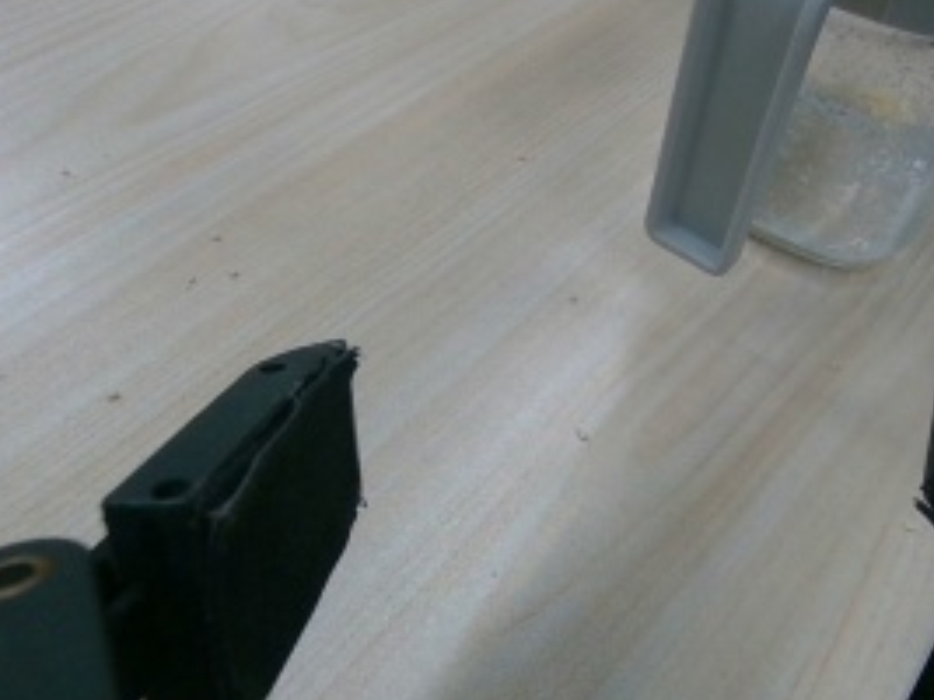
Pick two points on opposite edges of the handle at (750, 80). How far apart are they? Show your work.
Real span ≈ 2.2 cm
Opposite edges: (684, 52), (793, 99)
Span in the image = √((793 - 684)² + (99 - 52)²) = 119 px
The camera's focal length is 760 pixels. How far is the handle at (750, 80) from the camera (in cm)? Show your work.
Depth = focal length · real span / span in the image = 760 · 2.2 / 119 = 14.1 cm
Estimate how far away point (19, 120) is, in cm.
21.4
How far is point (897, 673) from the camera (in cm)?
14.2
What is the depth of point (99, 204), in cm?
19.7
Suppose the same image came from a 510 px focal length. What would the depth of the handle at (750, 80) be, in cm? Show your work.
Depth = focal length · real span / span in the image = 510 · 2.2 / 119 = 9.4 cm
